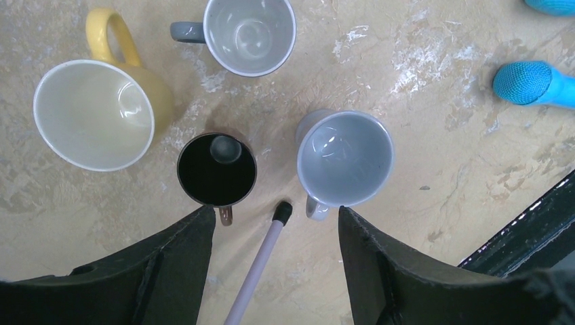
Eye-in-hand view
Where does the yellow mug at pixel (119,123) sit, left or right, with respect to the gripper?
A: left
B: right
A: left

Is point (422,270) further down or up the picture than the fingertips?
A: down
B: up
A: down

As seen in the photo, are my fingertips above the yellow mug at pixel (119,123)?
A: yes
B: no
B: no

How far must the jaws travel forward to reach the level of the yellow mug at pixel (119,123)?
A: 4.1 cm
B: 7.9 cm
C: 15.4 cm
C: 15.4 cm

